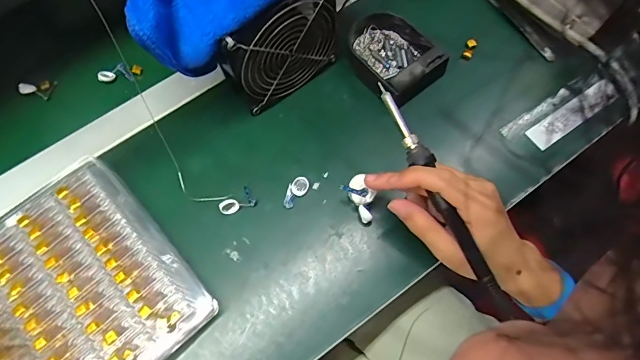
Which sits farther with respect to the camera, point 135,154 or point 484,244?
point 135,154

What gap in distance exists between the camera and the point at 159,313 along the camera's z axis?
338 mm

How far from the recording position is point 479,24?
484mm

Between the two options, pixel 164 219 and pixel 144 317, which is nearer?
pixel 144 317

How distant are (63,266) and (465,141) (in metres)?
0.516

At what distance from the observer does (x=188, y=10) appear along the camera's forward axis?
1.085 ft

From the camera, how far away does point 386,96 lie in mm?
339

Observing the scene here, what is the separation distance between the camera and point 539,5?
0.453 m

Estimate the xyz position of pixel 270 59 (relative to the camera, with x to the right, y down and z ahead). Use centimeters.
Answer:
(-4.6, -11.4, 38.1)

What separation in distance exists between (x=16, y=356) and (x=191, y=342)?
13.8cm

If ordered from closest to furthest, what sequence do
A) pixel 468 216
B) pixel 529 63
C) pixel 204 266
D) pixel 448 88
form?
1. pixel 468 216
2. pixel 204 266
3. pixel 529 63
4. pixel 448 88

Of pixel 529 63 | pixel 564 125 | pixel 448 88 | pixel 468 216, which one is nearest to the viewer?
pixel 468 216

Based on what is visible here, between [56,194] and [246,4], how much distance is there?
248 millimetres

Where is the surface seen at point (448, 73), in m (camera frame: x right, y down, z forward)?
(0.173, -0.144, 0.545)

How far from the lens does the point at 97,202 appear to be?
1.232ft

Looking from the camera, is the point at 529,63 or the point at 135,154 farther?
the point at 529,63

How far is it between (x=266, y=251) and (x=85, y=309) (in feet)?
0.526

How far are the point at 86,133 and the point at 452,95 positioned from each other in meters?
0.457

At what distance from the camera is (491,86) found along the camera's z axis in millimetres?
518

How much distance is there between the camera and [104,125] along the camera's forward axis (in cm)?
43.0

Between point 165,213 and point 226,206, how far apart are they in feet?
0.196

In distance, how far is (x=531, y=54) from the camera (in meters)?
0.463

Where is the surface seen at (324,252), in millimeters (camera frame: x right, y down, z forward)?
(5, 69, 383)
